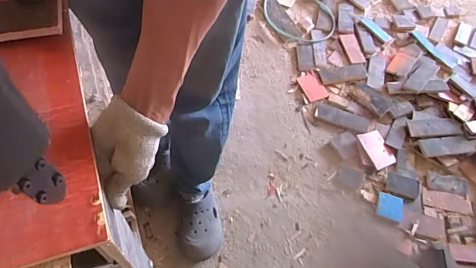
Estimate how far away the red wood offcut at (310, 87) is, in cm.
131.1
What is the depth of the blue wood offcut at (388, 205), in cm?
107.7
